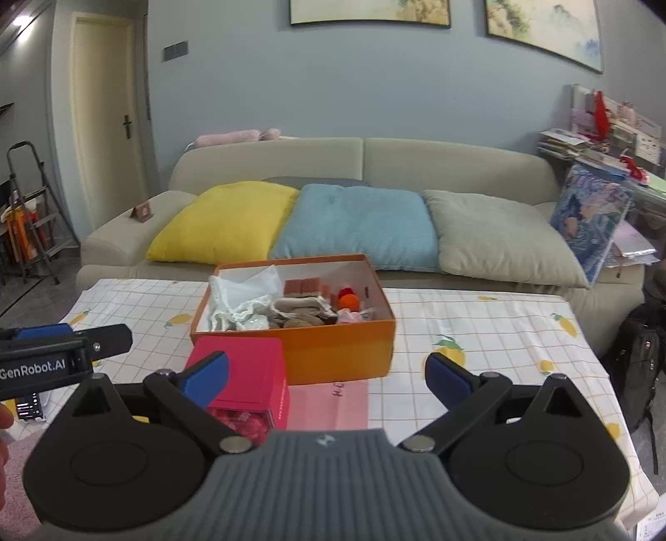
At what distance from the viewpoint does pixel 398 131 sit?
1.359 meters

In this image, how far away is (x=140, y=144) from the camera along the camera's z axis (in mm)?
2537

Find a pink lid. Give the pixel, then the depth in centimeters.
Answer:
(246, 375), 33.8 centimeters

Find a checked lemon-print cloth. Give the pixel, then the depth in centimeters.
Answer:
(491, 329), 55.9 centimeters

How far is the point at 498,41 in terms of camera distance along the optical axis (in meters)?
1.030

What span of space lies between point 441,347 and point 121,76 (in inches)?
133.29

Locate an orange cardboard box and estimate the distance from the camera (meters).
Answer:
(341,350), 0.438 meters

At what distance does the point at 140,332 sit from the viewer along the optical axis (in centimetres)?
57.9

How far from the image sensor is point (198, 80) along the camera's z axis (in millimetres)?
1321

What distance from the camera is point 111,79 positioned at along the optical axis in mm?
1909

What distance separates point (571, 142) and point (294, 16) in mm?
1427

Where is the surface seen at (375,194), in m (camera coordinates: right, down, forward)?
(0.140, -0.259, 0.904)

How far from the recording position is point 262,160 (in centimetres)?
135.0

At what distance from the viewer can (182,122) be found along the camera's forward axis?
144.7cm

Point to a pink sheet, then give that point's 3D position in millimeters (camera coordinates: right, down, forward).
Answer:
(329, 404), at (2, 181, 437)

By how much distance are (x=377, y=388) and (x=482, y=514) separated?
448mm

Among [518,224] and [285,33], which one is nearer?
[518,224]

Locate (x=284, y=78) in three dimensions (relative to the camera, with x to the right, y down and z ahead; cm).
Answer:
(-21.7, -99.6, 129.5)

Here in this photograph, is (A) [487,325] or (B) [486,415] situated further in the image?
(A) [487,325]

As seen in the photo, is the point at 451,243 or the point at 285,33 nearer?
the point at 451,243

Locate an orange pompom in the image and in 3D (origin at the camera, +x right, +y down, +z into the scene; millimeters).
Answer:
(349,301), at (40, 38, 602)

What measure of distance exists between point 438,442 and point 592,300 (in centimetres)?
98.4
